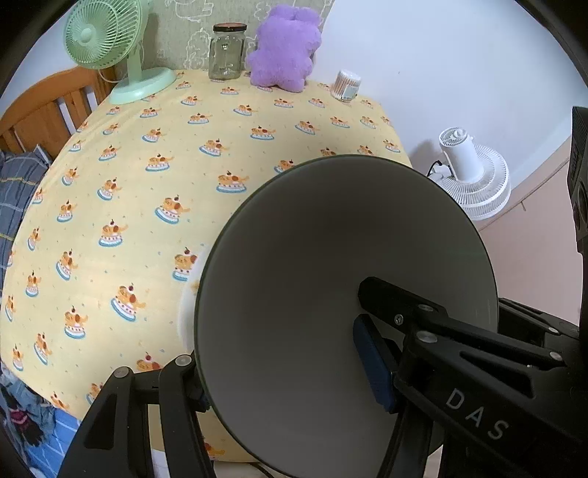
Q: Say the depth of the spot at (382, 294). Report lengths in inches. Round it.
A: I'd say 4 in.
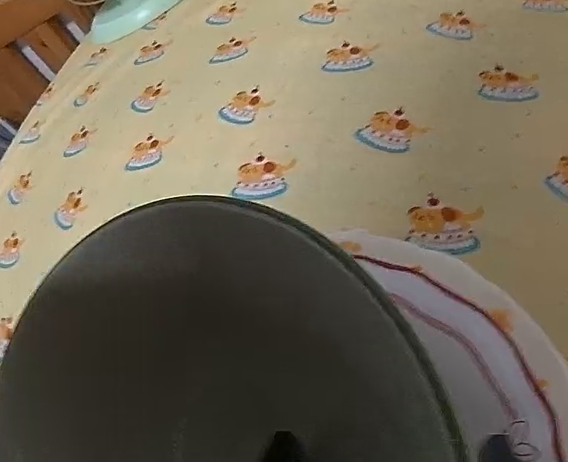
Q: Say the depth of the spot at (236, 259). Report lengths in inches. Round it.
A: I'd say 4 in.
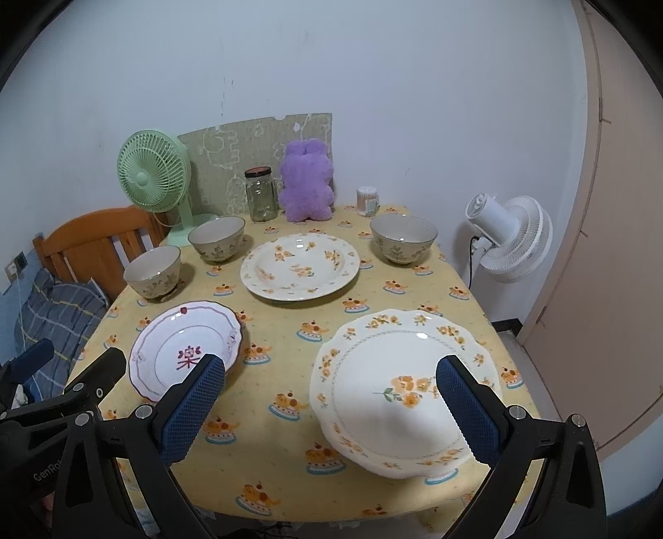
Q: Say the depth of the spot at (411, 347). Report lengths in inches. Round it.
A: I'd say 12 in.
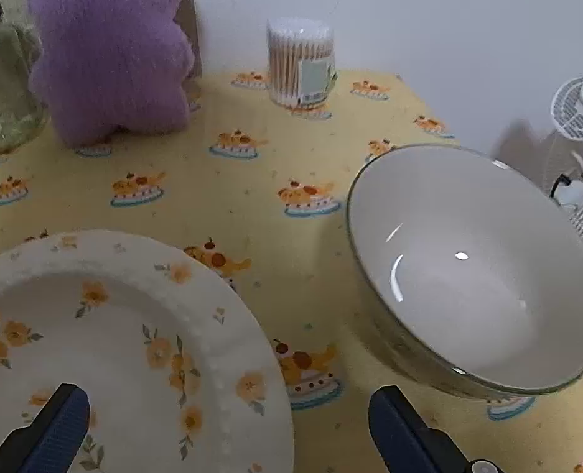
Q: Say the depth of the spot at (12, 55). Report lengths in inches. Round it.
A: I'd say 9 in.
